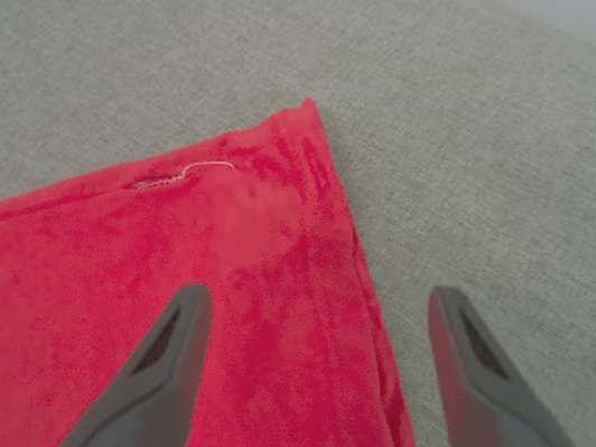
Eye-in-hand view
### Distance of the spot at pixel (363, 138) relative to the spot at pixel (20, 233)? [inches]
The spot at pixel (363, 138) lies at a distance from the spot at pixel (20, 233) of about 5.6 inches.

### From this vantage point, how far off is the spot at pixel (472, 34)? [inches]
The z-distance from the camera to the spot at pixel (472, 34) is 10.0 inches.

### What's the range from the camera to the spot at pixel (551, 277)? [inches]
In camera coordinates, the spot at pixel (551, 277) has a depth of 7.9 inches.

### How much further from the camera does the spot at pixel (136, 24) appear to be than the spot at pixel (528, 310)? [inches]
Measured from the camera, the spot at pixel (136, 24) sits behind the spot at pixel (528, 310) by 2.6 inches.

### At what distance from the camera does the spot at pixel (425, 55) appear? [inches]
From the lens, the spot at pixel (425, 55) is about 9.7 inches away.

